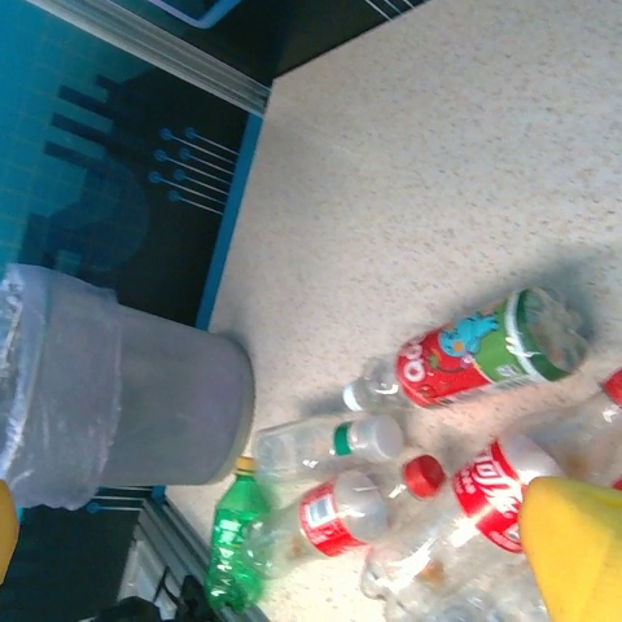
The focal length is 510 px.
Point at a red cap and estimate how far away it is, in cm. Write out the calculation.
Location: (425, 476)
Endpoints: (406, 485), (442, 467)
Size in pixels = sqrt((442 - 406)^2 + (485 - 467)^2) = 40 px
Actual size: about 3.0 cm
Distance from the camera = focal length * actual size / size in pixels = 510 * 3.0 / 40 = 38.2 cm
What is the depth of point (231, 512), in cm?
55.4
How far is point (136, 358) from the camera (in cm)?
58.8
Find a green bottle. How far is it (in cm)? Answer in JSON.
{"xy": [235, 586], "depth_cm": 54.6}
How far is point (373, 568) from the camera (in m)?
0.38
